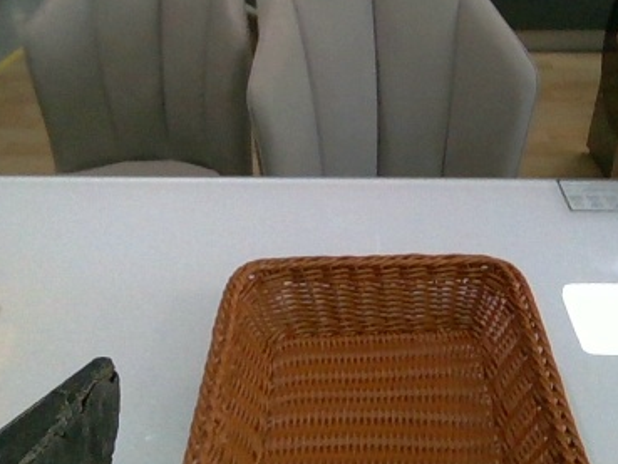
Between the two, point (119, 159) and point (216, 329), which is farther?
point (119, 159)

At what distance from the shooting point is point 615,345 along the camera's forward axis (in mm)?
568

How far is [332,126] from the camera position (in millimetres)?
1151

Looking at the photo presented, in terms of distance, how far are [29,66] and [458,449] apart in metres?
1.200

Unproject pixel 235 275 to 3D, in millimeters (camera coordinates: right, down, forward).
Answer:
(-60, 36, 557)

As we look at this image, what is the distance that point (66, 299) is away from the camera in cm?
65.5

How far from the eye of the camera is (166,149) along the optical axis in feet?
4.910

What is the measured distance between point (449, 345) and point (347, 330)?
0.088 metres

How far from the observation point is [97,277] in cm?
68.2

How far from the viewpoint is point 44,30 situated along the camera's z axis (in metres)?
1.325

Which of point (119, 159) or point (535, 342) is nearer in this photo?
point (535, 342)

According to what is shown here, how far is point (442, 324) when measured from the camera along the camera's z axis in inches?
22.61

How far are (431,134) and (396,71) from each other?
4.98 inches

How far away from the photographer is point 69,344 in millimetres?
600

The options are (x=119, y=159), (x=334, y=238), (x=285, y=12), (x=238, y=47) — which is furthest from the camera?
(x=119, y=159)

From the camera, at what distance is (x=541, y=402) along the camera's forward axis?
1.445ft

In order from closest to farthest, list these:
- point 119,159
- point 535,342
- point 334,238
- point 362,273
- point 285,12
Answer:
point 535,342
point 362,273
point 334,238
point 285,12
point 119,159

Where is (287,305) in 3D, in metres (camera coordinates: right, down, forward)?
(-0.018, 0.063, 0.573)

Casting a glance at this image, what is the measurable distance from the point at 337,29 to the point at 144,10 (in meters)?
0.484

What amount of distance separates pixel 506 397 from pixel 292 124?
69.0 centimetres

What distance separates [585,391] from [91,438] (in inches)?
20.10

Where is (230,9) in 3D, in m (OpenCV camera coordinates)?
(-0.148, -0.423, 1.271)

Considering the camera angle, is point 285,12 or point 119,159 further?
point 119,159
